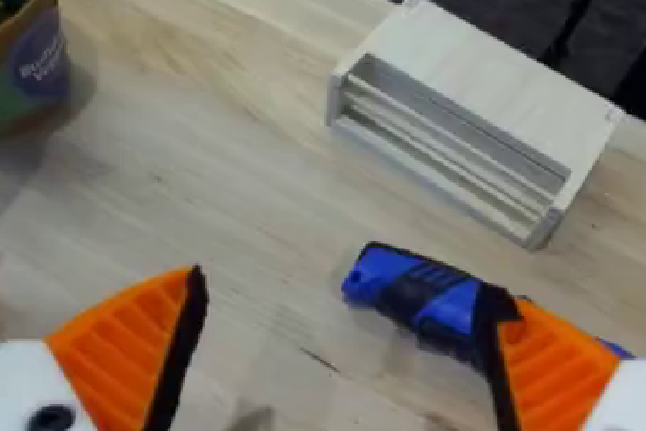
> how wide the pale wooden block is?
approx. 0.118 m
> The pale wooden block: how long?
approx. 0.181 m
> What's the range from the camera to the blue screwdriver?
approx. 0.378 m
